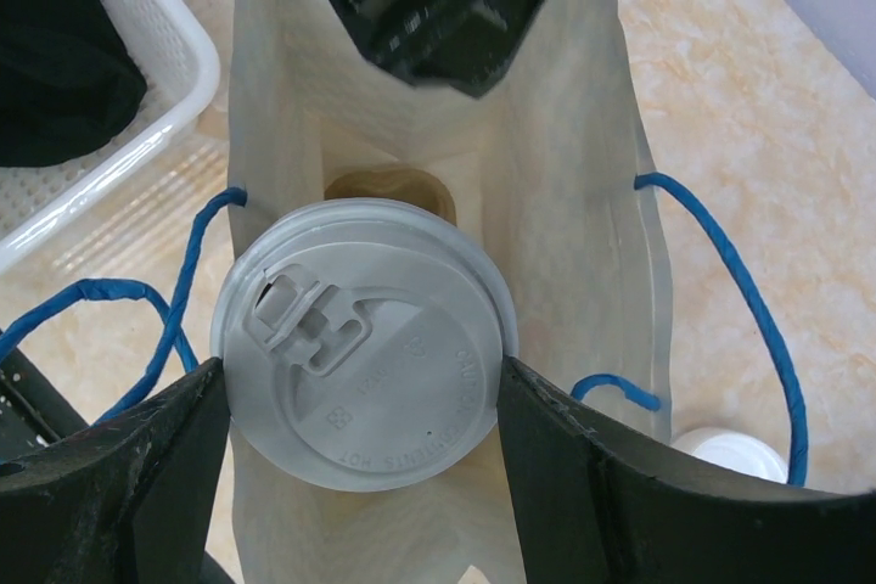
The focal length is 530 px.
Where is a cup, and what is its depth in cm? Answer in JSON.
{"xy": [363, 348], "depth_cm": 14.2}
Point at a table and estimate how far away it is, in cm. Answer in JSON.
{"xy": [790, 146], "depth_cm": 46.9}
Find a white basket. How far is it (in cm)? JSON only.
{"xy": [169, 74], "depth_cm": 40.7}
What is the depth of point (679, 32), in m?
0.467
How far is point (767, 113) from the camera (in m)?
0.469
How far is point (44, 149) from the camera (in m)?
0.404
